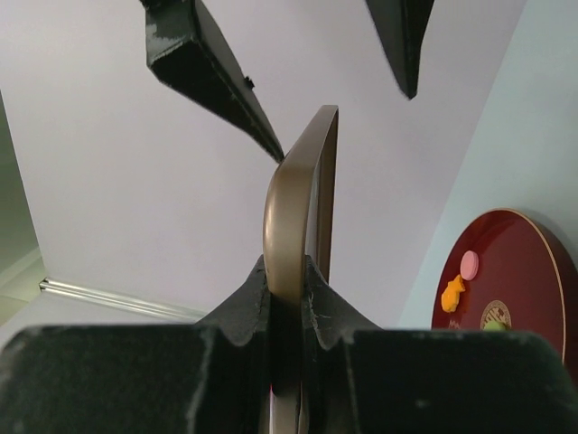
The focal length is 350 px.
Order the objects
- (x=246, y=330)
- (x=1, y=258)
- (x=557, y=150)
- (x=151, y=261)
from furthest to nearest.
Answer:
(x=1, y=258), (x=151, y=261), (x=557, y=150), (x=246, y=330)

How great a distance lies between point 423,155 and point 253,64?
35.3cm

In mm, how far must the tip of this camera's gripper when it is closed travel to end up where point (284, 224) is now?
55

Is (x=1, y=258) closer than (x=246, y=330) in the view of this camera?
No

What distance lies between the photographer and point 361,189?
70.6 cm

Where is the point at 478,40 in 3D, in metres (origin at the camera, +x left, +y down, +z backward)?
(-0.300, -0.289, -0.562)

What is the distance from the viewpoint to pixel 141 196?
783mm

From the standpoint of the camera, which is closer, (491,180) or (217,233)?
(491,180)

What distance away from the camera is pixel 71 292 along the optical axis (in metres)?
0.959

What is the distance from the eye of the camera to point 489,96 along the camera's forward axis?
1.943 feet

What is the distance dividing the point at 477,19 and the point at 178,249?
2.428 ft

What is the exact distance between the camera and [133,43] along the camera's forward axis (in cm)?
62.9

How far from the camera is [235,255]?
82.2 centimetres

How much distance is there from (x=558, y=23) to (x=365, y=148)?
1.050 feet

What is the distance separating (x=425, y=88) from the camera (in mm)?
604

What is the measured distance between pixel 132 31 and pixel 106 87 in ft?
0.403

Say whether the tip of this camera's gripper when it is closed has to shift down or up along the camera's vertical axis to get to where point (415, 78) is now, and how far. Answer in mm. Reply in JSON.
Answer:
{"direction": "up", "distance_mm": 85}

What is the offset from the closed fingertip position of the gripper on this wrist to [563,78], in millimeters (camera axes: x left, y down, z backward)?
(-317, -182, -258)

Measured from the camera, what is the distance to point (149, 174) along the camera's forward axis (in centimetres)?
75.4

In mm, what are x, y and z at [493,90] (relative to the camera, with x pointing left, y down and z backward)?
(-335, -214, -580)

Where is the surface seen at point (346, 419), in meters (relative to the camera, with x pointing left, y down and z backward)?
(-0.006, 0.022, -0.040)

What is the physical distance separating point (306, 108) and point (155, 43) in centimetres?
53.4

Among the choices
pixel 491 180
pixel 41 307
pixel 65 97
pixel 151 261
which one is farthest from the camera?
pixel 41 307

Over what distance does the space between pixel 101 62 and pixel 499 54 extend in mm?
700

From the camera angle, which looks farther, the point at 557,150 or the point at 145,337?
the point at 557,150

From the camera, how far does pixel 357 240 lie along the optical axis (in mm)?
762

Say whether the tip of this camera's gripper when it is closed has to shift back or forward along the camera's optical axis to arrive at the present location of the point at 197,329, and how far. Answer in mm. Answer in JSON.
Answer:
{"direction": "back", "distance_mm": 115}
